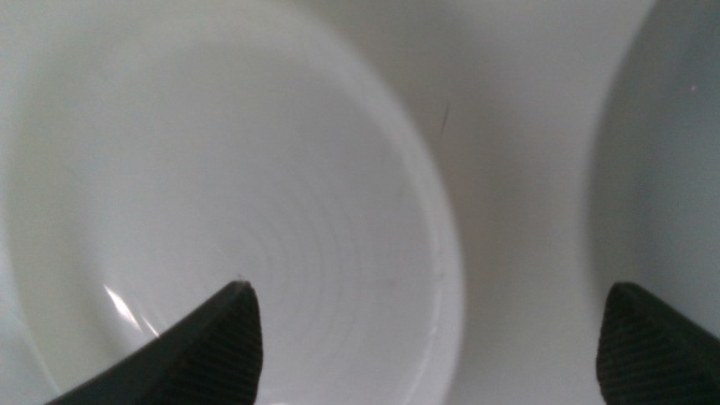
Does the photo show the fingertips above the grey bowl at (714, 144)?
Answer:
No
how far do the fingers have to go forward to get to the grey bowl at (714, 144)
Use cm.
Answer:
4.9 cm
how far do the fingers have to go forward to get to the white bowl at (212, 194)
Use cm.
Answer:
8.2 cm
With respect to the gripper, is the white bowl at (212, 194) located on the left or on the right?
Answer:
Left
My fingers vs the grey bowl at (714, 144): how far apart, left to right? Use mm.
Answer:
81 mm to the right
